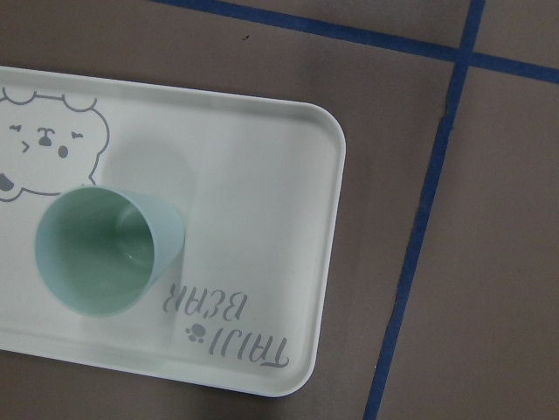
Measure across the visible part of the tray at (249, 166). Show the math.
Actual size ≈ 22.4 cm
Opposite edges: (140, 374), (175, 87)
Size in pixels = sqrt((175 - 140)^2 + (374 - 87)^2) = 289 px
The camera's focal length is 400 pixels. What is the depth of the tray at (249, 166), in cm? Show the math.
Distance from the camera = focal length * actual size / size in pixels = 400 * 22.4 / 289 = 31.0 cm
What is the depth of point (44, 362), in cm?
33.0
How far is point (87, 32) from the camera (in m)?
0.310
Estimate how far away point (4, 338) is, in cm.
32.6
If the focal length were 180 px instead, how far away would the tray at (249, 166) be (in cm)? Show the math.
Distance from the camera = focal length * actual size / size in pixels = 180 * 22.4 / 289 = 14.0 cm
